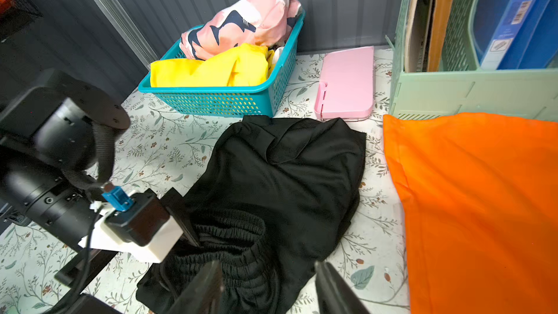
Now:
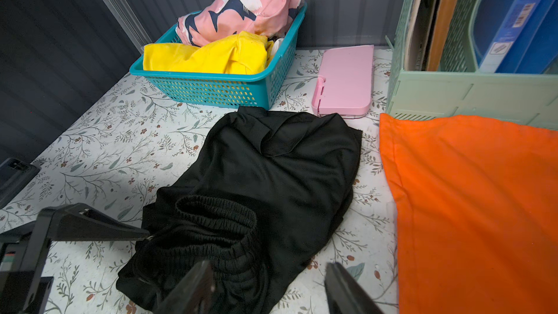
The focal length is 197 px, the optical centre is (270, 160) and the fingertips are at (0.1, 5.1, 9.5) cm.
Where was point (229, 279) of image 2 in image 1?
[241, 285]
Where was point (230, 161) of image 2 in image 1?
[237, 171]
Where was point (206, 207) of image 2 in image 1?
[216, 218]
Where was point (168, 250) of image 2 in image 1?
[183, 257]
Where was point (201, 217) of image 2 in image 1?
[212, 228]
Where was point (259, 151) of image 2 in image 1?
[265, 159]
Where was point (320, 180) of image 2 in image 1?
[326, 185]
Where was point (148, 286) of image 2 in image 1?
[166, 294]
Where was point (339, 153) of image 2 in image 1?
[343, 157]
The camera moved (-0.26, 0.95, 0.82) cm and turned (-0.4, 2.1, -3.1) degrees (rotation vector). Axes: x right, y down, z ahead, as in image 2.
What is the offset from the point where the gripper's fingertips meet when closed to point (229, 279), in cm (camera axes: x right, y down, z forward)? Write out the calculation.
In image 1: (241, 285)
Lens distortion: small
Corrected for the turn = (241, 285) rotated by (0.4, -2.1, 3.1) degrees = (227, 282)
Disparity in y = 282 - 279 = 3 px, too small to triangulate
Depth by eye ~ 23.4 cm
Right of the camera ~ -4.9 cm
Down from the camera ~ 13.1 cm
Offset = (right, down, depth) - fingertips = (-4.9, 13.1, 23.4) - (0.1, 5.1, 9.5) = (-5.0, 8.0, 13.9) cm
Between the fingers? no
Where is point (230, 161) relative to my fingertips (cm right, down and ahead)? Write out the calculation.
In image 1: (237, 171)
Lens distortion: small
Corrected for the turn = (237, 171) rotated by (0.4, -2.1, 3.1) degrees = (229, 168)
Disparity in y = 168 - 161 = 7 px, too small to triangulate
Depth by eye ~ 34.8 cm
Right of the camera = (x - centre x) * depth / focal length = (230 - 270) * 34.8 / 197 = -7.1 cm
Down from the camera = (y - centre y) * depth / focal length = (161 - 160) * 34.8 / 197 = 0.2 cm
Offset = (right, down, depth) - fingertips = (-7.1, 0.2, 34.8) - (0.1, 5.1, 9.5) = (-7.2, -4.9, 25.3) cm
Between the fingers? no
